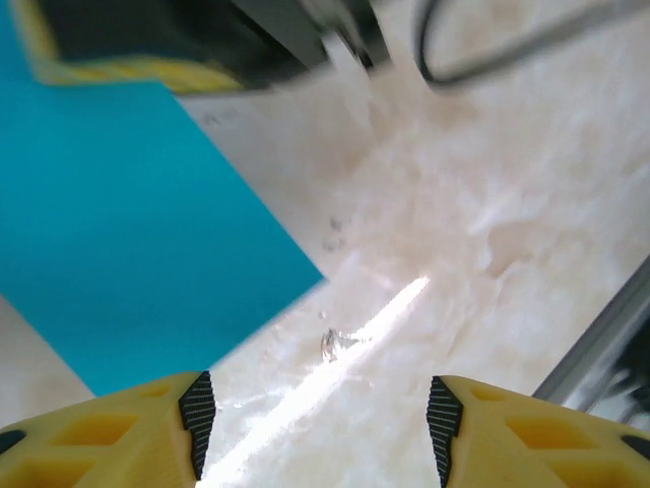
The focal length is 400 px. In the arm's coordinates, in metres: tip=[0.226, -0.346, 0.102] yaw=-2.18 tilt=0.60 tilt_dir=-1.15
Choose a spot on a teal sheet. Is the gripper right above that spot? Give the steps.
Teal sheet: pixel (154, 244)
Spot straight below the gripper: (254, 334)
Error right in the picture ≈ -0.040 m
Error up in the picture ≈ 0.036 m
Picture right, in the arm's axes = (cos(yaw), sin(yaw)) = (cos(-2.18), sin(-2.18)) = (-0.572, -0.820)
Picture up, in the arm's axes = (-sin(yaw), cos(yaw)) = (0.820, -0.572)
Move = error right * picture right + error up * picture up = -0.040 * (-0.572, -0.820) + 0.036 * (0.820, -0.572) = (0.052, 0.012) m
Target = tip + move = (0.226, -0.346) + (0.052, 0.012) = (0.278, -0.334) m
Length of the move = sqrt(0.052^2 + 0.012^2) = 0.053 m
Lined up (within 0.02 m)? 0.053 >= 0.02, so no
